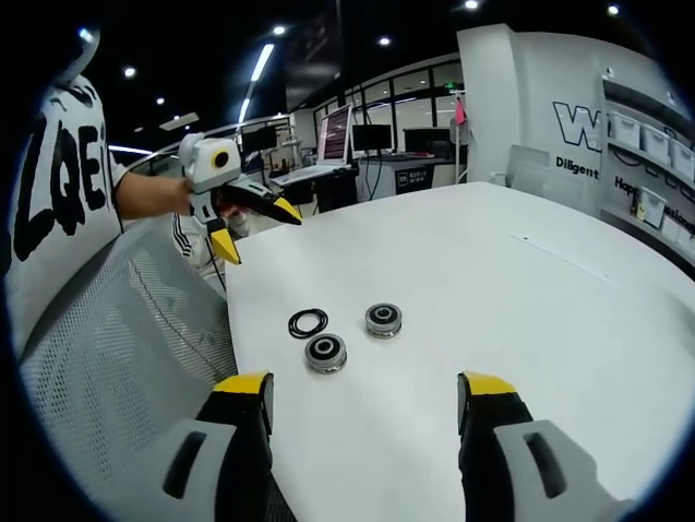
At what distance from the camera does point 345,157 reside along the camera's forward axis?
762 mm

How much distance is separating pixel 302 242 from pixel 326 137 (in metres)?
0.626

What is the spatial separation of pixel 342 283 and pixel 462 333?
18.7 cm

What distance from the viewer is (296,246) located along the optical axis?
0.489m

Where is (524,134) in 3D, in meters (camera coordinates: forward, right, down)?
(1.529, 1.721, -1.271)

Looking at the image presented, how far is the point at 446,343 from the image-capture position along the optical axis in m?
0.221

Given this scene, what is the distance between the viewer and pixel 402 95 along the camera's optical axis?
3363mm

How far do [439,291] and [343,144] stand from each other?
0.671 m

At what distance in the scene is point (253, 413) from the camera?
9.5 cm

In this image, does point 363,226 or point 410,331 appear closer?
point 410,331

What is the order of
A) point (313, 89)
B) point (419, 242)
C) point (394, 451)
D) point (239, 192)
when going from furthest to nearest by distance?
point (313, 89) → point (419, 242) → point (239, 192) → point (394, 451)

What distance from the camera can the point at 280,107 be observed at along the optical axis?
13.680 feet

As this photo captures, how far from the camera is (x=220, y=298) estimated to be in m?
0.350

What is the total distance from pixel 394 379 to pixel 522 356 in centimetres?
14.2

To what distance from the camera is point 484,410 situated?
3.40 inches

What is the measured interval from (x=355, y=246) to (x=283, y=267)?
0.477ft

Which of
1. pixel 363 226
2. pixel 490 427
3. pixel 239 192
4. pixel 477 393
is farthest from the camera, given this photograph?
pixel 363 226

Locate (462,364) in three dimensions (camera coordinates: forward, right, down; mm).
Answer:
(193, 113, 102)

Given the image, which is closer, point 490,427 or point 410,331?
point 490,427

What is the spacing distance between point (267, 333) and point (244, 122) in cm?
532.2

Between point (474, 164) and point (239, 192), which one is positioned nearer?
point (239, 192)

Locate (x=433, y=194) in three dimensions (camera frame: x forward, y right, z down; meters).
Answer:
(0.768, 0.307, -0.239)

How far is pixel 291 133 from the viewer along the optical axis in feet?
14.281
